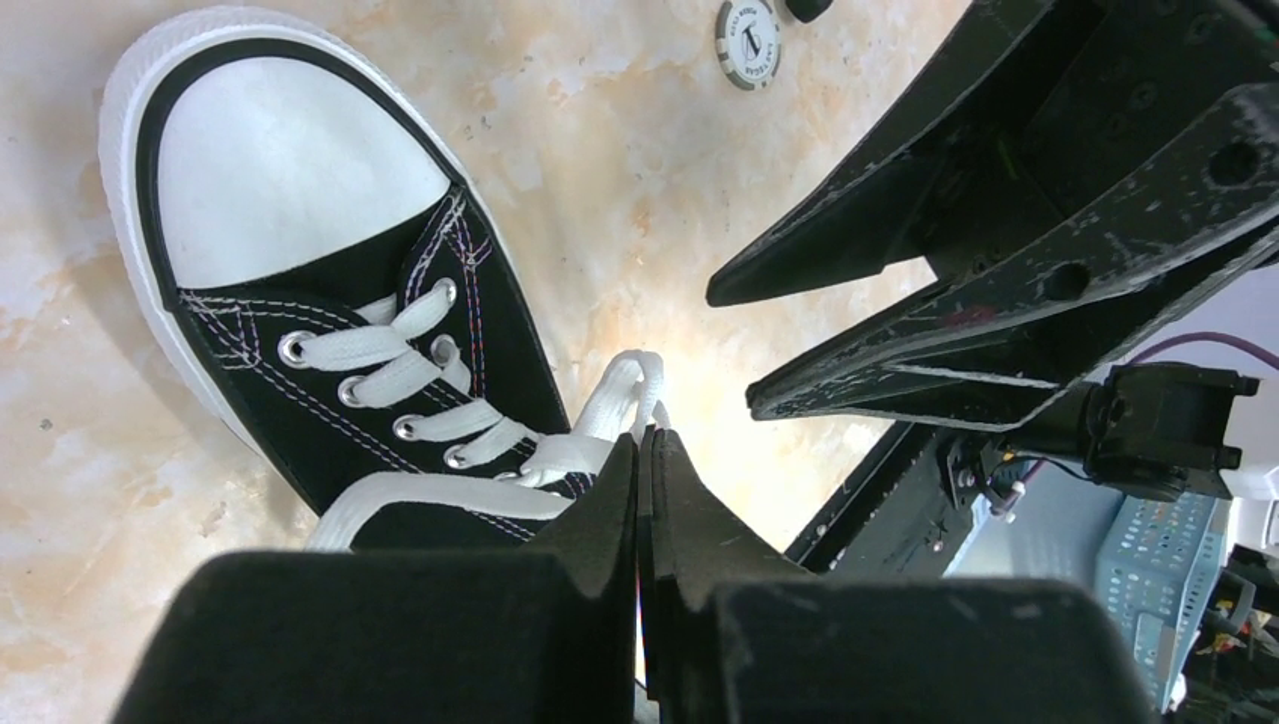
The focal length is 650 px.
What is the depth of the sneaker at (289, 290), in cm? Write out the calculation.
Physical size ~ 8.6 cm
Endpoints: (161, 341), (488, 212)
Size in pixels = sqrt((488 - 161)**2 + (341 - 212)**2) = 352 px
Depth = focal length * physical size / size in pixels = 650 * 8.6 / 352 = 15.9 cm
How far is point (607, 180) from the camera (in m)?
0.250
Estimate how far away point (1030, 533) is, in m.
0.628
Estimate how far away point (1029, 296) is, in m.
0.142
